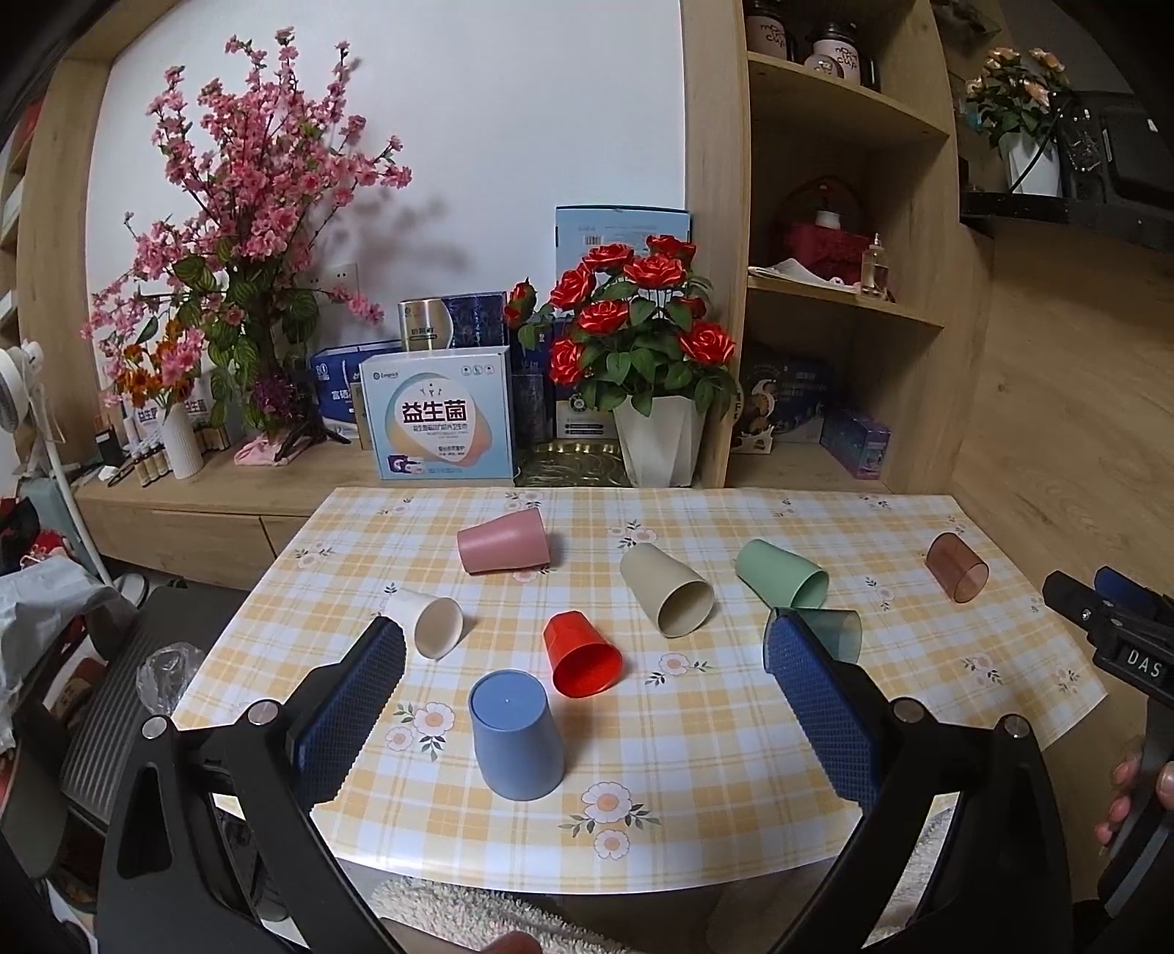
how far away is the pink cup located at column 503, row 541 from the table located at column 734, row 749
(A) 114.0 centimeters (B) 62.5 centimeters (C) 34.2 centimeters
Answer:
C
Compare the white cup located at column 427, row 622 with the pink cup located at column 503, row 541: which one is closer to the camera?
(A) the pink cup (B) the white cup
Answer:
B
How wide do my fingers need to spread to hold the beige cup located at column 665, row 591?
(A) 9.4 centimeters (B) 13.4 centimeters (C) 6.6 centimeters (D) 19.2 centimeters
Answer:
C
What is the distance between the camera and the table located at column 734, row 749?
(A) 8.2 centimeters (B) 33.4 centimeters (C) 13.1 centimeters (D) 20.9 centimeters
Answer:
B
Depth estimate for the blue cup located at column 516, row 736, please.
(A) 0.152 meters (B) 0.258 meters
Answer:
B
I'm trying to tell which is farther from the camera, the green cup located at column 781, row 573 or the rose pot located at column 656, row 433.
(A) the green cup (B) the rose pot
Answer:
B
